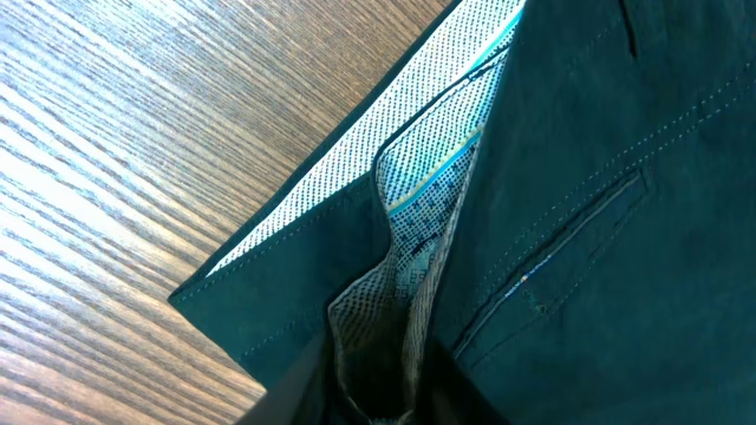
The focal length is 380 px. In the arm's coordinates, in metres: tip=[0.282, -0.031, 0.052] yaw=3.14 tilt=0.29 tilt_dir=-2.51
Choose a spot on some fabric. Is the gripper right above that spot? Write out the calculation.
Fabric: pixel (517, 253)
Going straight down, the gripper lands at: (341, 259)
Gap right in the picture: about 0.076 m
Gap up in the picture: about -0.004 m
Picture right, in the arm's axes = (cos(yaw), sin(yaw)) = (cos(3.14), sin(3.14)) = (-1.000, 0.002)
Picture up, in the arm's axes = (-sin(yaw), cos(yaw)) = (-0.002, -1.000)
Move = gap right * picture right + gap up * picture up = 0.076 * (-1.000, 0.002) + (-0.004) * (-0.002, -1.000) = (-0.076, 0.004) m
Goal = tip + move = (0.282, -0.031) + (-0.076, 0.004) = (0.206, -0.027) m
Length of the move = sqrt((-0.076)^2 + 0.004^2) = 0.076 m
Lined up (within 0.02 m)? 0.076 >= 0.02, so no
